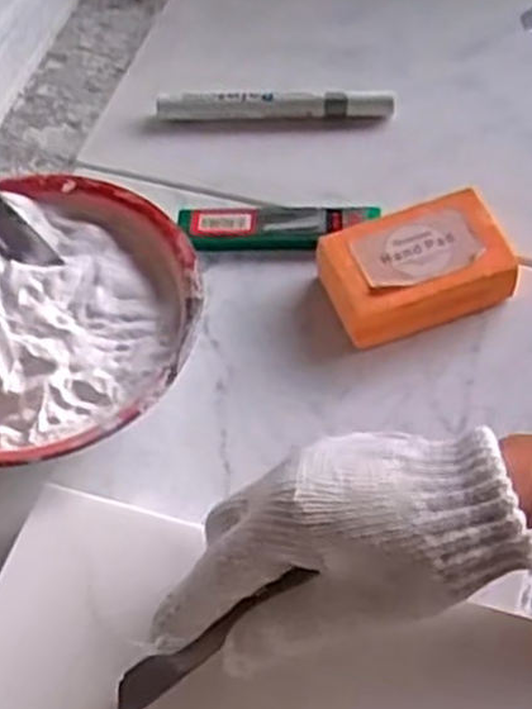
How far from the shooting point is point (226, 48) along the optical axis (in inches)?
24.21

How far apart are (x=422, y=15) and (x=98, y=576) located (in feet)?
1.415

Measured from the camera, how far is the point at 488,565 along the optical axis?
1.037 ft

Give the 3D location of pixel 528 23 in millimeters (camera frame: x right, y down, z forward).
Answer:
(174, -216, 621)

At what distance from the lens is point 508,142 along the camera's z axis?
0.560 meters

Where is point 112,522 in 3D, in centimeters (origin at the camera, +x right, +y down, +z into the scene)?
(-6.7, 7.5, 40.5)

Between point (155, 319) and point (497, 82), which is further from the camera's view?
point (497, 82)

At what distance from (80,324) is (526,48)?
34.8cm

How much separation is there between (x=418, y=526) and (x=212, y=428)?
0.170m

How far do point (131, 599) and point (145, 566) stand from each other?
0.62 inches

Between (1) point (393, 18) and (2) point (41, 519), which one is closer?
(2) point (41, 519)

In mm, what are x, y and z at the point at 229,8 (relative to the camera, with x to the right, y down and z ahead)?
(-23, -229, 644)

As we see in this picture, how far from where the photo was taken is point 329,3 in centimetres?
64.3

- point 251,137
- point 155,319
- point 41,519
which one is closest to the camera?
point 41,519

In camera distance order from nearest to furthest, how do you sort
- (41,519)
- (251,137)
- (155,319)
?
(41,519) < (155,319) < (251,137)

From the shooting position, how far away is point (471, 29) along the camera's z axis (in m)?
0.615

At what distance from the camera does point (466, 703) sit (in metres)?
0.344

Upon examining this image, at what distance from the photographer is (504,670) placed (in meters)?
0.352

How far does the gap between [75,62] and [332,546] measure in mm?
439

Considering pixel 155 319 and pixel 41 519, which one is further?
pixel 155 319

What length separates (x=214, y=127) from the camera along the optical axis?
22.83 inches

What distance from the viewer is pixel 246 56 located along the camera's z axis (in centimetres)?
61.2

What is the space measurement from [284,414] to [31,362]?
0.125 meters
